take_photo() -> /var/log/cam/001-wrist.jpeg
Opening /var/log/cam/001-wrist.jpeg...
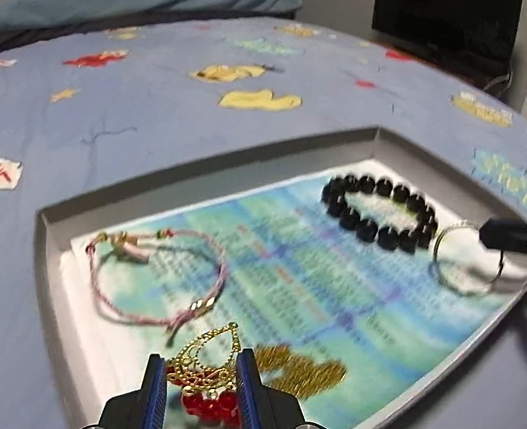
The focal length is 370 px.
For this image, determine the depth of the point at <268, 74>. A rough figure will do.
560 mm
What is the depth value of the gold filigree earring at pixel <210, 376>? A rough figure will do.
126 mm
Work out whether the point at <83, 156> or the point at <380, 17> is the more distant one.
The point at <380, 17>
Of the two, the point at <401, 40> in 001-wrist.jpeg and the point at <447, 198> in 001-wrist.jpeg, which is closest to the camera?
The point at <447, 198> in 001-wrist.jpeg
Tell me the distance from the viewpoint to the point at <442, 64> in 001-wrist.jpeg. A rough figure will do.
1402 mm
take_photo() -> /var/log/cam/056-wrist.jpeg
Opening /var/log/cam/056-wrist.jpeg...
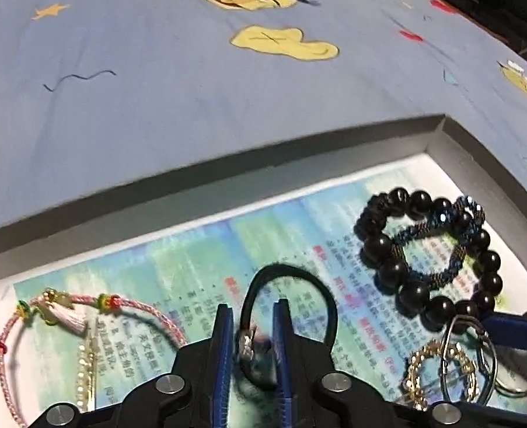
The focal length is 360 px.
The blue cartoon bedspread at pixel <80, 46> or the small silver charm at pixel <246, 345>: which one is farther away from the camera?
The blue cartoon bedspread
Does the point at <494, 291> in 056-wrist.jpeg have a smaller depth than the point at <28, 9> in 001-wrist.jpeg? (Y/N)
Y
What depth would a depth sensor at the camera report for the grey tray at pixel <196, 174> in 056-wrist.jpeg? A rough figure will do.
151 mm
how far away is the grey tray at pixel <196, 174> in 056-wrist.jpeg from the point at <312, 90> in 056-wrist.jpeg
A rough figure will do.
152 mm
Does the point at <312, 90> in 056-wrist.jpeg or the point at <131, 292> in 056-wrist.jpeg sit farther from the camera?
The point at <312, 90> in 056-wrist.jpeg
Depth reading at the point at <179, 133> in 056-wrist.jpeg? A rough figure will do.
207 mm
